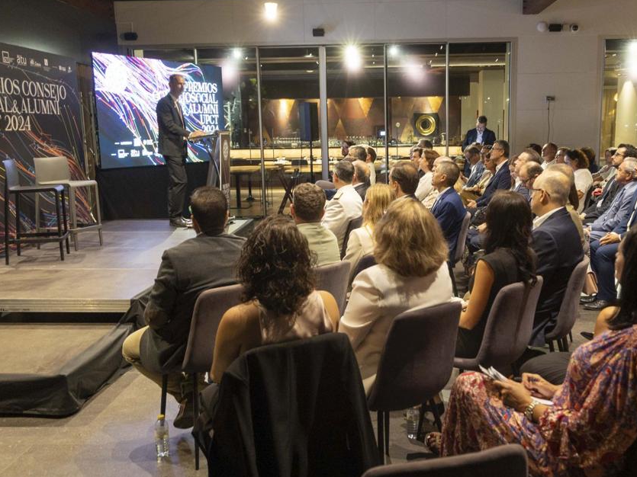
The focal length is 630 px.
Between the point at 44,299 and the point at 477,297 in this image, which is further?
the point at 44,299

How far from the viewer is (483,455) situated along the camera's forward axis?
1.18 metres

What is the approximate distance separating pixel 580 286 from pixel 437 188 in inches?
104

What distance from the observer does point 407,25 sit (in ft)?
33.8

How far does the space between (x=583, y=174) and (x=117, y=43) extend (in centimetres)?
786

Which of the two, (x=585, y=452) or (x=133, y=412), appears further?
(x=133, y=412)

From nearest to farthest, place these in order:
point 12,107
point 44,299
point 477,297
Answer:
point 477,297
point 44,299
point 12,107

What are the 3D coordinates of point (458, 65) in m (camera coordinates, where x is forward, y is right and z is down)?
(10.66, 2.41, -2.99)

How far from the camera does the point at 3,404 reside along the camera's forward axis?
3604mm

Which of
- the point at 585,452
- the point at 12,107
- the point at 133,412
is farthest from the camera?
the point at 12,107

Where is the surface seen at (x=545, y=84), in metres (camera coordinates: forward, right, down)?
(10.17, 3.78, -2.55)

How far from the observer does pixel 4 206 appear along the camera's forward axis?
20.6 ft

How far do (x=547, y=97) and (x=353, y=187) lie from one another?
6.21m

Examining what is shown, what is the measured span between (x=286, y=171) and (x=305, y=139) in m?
1.38

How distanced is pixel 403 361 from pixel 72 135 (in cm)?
692

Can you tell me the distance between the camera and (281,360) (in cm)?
179

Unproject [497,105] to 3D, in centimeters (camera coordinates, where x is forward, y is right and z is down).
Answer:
(1074, 313, -232)

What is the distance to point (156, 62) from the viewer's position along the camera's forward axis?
30.4 feet

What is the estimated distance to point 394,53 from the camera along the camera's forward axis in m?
10.7

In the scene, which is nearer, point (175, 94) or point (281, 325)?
point (281, 325)

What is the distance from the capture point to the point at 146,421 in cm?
343

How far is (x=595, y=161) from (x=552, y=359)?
7.75 m

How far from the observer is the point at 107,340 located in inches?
161
